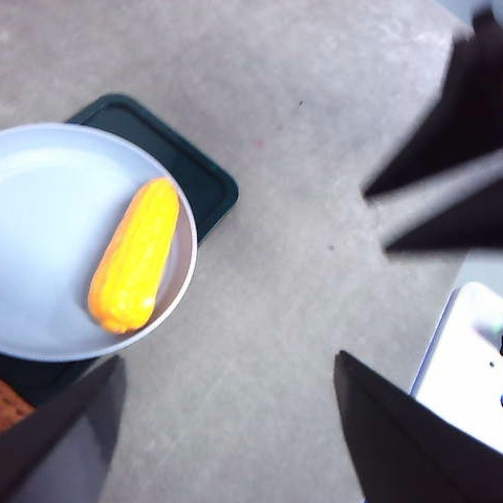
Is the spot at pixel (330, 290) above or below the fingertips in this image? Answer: above
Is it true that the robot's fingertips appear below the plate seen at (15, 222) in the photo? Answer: yes
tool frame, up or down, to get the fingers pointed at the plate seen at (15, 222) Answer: down
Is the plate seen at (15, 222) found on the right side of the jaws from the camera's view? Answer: no
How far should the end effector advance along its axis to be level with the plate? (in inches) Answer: 10.4 inches
